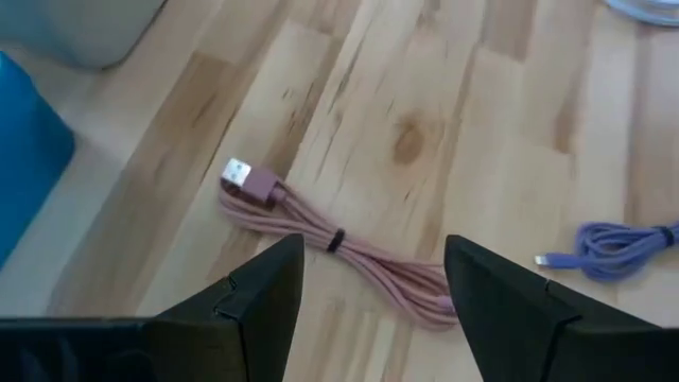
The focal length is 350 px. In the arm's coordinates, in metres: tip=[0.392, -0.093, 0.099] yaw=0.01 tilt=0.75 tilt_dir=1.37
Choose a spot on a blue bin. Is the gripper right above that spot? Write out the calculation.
Blue bin: pixel (36, 137)
Spot straight below the gripper: (326, 289)
Gap right in the image ~ -0.150 m
Gap up in the image ~ 0.064 m
Image right, in the arm's axes = (cos(yaw), sin(yaw)) = (cos(0.01), sin(0.01)) = (1.000, 0.010)
Image up, in the arm's axes = (-sin(yaw), cos(yaw)) = (-0.010, 1.000)
Move = gap right * image right + gap up * image up = -0.150 * (1.000, 0.010) + 0.064 * (-0.010, 1.000) = (-0.151, 0.062) m
Target = tip + move = (0.392, -0.093) + (-0.151, 0.062) = (0.241, -0.031) m
Length of the move = sqrt((-0.151)**2 + 0.062**2) = 0.163 m
Lined up (within 0.02 m)? 0.163 >= 0.02, so no
